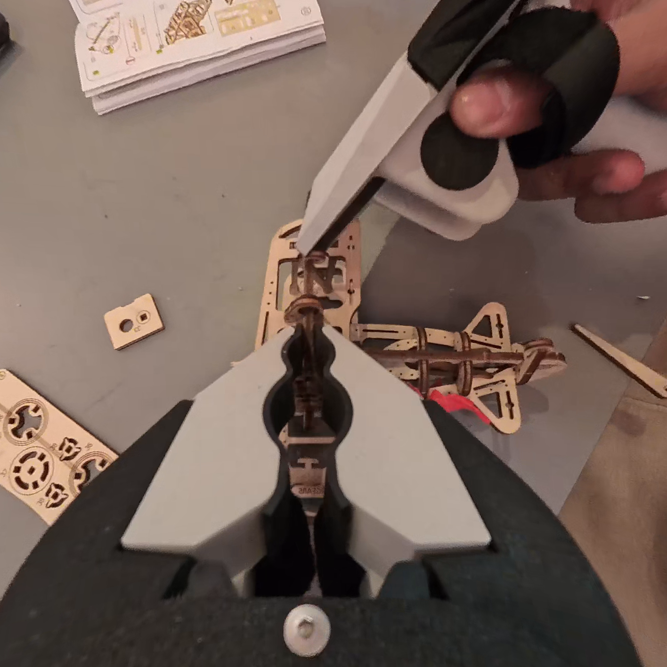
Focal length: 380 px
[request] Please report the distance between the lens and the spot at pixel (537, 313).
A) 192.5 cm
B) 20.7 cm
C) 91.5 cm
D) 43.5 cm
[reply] B) 20.7 cm
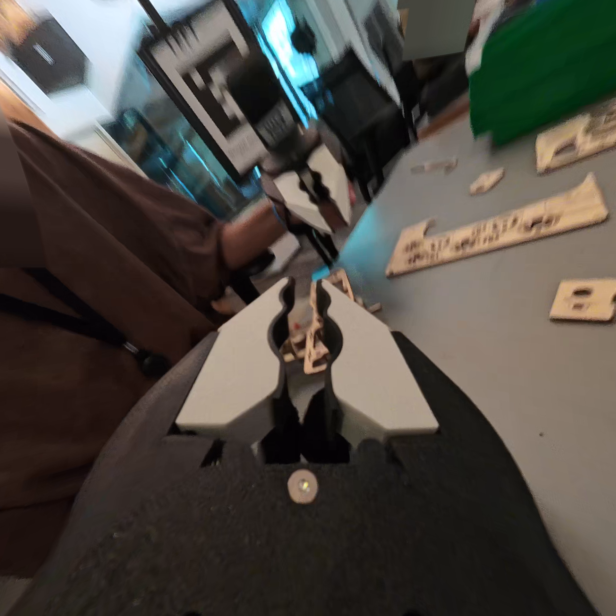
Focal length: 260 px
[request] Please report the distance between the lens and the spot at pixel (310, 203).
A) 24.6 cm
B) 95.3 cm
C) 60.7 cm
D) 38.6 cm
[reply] A) 24.6 cm
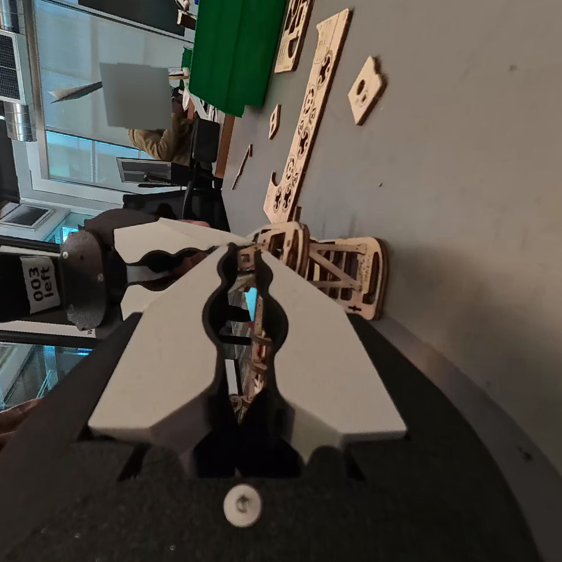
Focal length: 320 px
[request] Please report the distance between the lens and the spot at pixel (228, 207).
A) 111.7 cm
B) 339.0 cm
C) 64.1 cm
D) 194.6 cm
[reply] C) 64.1 cm
